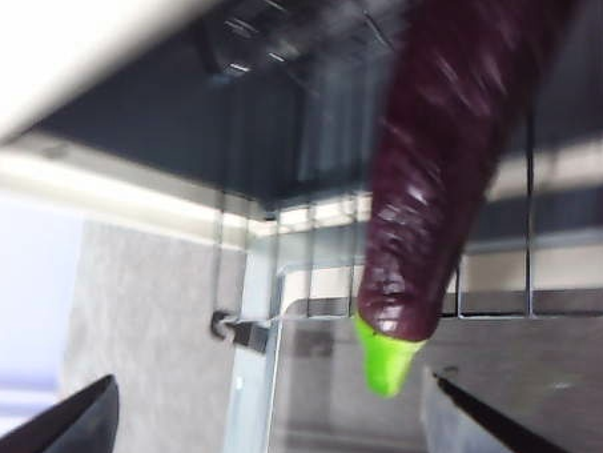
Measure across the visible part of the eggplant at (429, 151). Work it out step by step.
True span ~ 3.5 cm
Endpoints: (381, 130), (491, 178)
Span in pixels = sqrt((491 - 381)**2 + (178 - 130)**2) = 120 px
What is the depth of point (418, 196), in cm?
17.2
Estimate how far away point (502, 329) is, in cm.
26.1
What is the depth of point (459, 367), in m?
0.273
